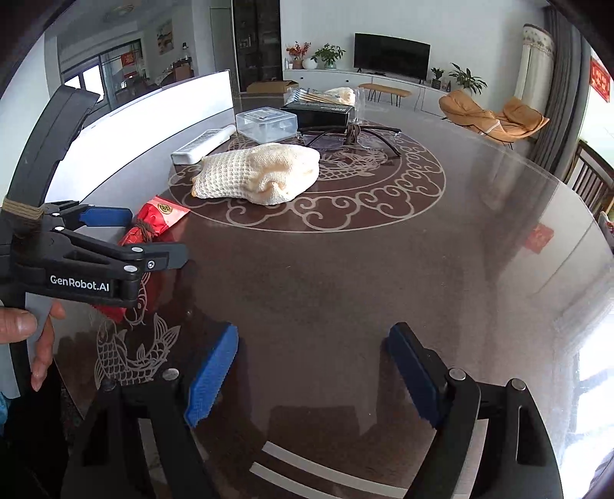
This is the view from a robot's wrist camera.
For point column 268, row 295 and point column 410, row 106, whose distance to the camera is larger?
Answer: point column 410, row 106
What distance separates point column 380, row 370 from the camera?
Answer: 11.0 cm
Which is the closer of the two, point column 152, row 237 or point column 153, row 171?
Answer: point column 152, row 237
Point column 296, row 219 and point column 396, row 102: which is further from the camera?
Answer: point column 396, row 102
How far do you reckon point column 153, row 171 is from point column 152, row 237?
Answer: 17.9 cm
